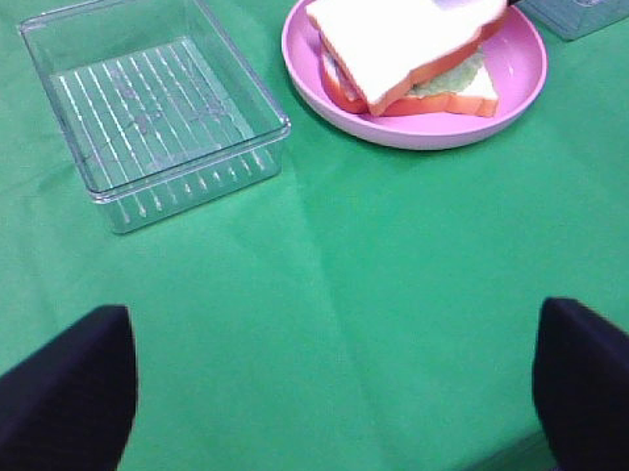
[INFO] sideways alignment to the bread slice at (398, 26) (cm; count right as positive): 6
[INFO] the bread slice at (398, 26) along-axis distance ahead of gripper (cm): 40
